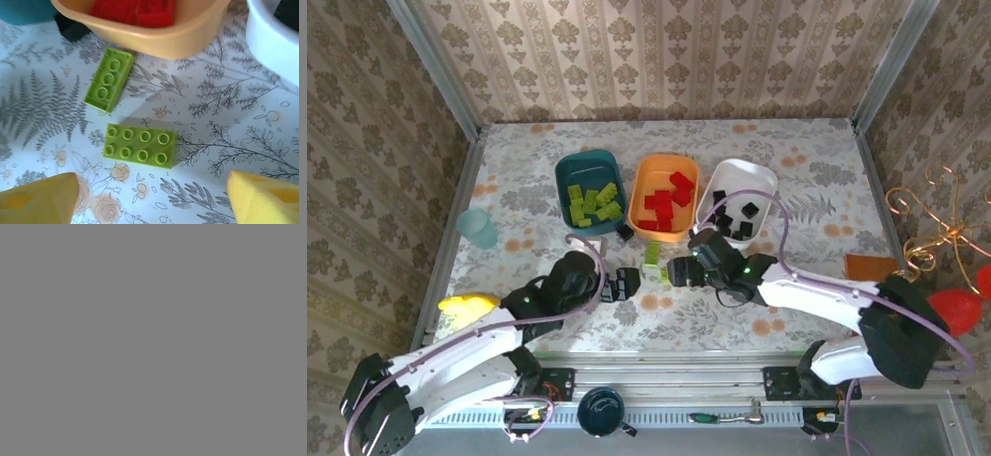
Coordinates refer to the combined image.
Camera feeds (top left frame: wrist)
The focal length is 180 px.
[INFO] the two-by-four lime brick at pixel (140, 145) longest dimension: 64 mm
[INFO] the narrow lime brick at pixel (108, 79) width, estimated: 33 mm
[INFO] the two-by-four lime brick at pixel (140, 145) width, estimated: 31 mm
[INFO] 3D distance between the narrow lime brick at pixel (108, 79) and the two-by-four lime brick at pixel (140, 145): 79 mm
[INFO] longest side of the narrow lime brick at pixel (108, 79): 64 mm
